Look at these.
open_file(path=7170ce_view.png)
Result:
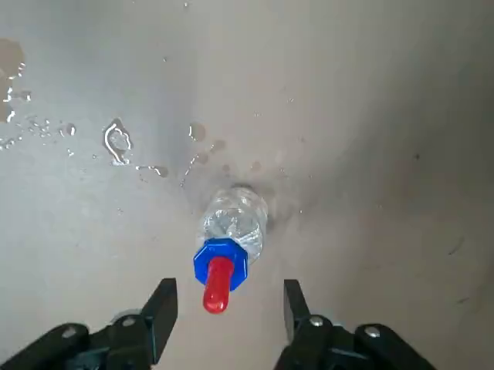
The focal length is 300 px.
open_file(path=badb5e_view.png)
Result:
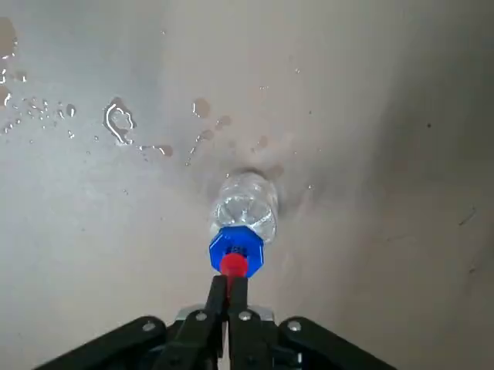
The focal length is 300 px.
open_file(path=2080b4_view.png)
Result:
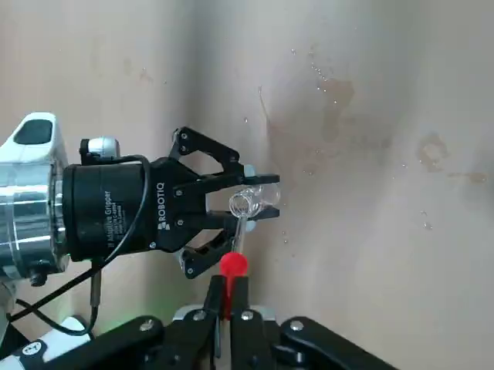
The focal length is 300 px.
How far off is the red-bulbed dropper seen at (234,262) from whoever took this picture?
16.8 centimetres
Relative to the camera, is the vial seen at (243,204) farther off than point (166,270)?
no
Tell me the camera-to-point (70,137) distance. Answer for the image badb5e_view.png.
29.1 centimetres
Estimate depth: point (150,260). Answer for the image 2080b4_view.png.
62.3 centimetres
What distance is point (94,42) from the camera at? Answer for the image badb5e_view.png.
26.3 centimetres
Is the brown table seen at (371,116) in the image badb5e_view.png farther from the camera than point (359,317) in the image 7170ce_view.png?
no
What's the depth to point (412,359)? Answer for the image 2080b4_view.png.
38.6 centimetres
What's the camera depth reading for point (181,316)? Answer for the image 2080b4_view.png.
11.0 centimetres
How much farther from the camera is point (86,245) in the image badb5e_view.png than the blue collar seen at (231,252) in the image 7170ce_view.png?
13.6 centimetres
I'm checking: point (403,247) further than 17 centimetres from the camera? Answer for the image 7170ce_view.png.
yes
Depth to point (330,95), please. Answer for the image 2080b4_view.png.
38.2 centimetres
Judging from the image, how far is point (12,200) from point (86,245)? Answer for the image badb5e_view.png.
9.1 centimetres
